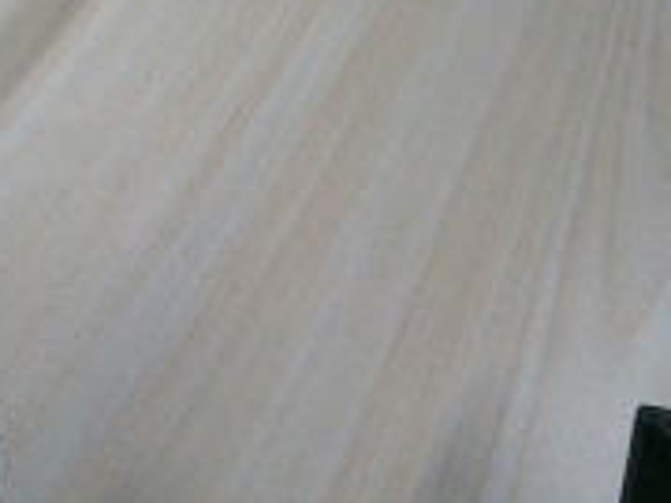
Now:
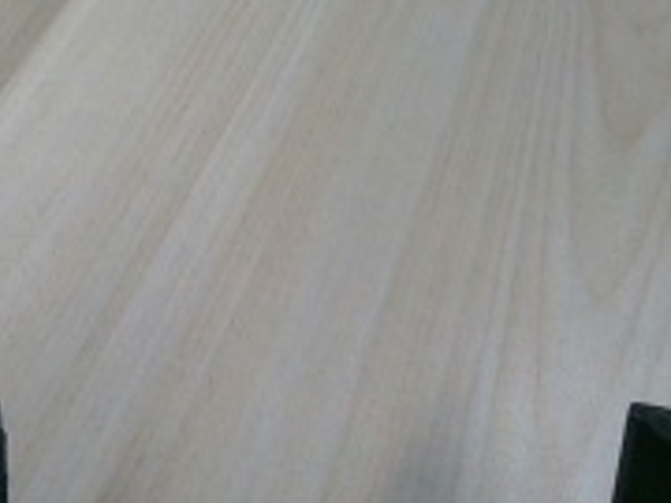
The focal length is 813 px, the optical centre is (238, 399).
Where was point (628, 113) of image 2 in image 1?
out of view
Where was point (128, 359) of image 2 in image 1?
[224, 204]
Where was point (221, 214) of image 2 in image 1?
[314, 84]
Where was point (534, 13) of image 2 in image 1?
out of view
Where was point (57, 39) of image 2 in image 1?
out of view
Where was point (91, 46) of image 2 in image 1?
out of view
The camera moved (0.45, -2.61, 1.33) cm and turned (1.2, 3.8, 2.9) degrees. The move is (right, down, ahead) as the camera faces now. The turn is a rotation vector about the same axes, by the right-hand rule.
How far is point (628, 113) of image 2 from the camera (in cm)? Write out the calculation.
Same point in image 1: out of view, so can't triangulate
Depth by eye: about 17.8 cm
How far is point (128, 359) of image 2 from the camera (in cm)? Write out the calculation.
Same point in image 1: (224, 204)
Lens distortion: small
Corrected for the turn = (224, 204) rotated by (-1.2, -3.8, -2.9) degrees = (161, 224)
Disparity in y = 224 - 359 = -135 px
Pixels from centre = 224 - 399 = -175 px
Depth = (focal length * move down - pixels from centre * move ahead) / disparity = (813 * (-2.61) - (-175) * 1.33) / (-135) = (-2121.93 - (-232.75)) / (-135) = -1889.18 / (-135) = 14.0 cm
